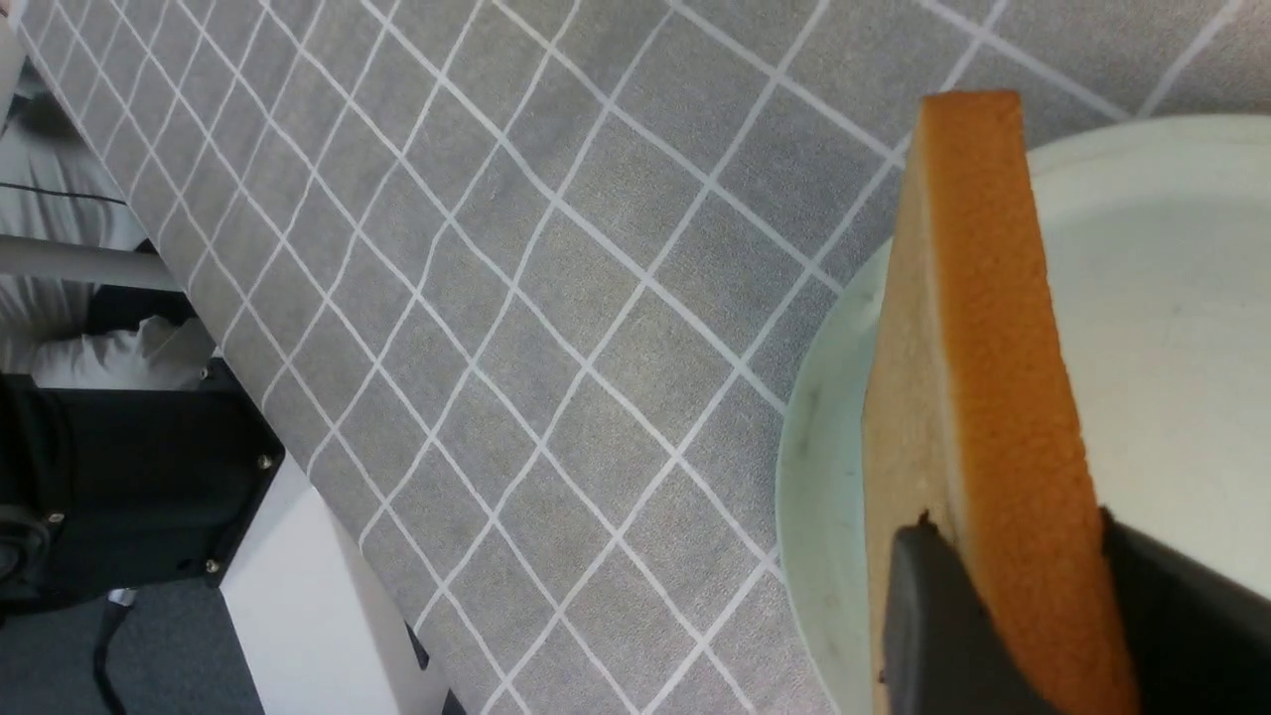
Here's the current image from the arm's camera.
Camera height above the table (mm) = 255
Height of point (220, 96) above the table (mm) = 0
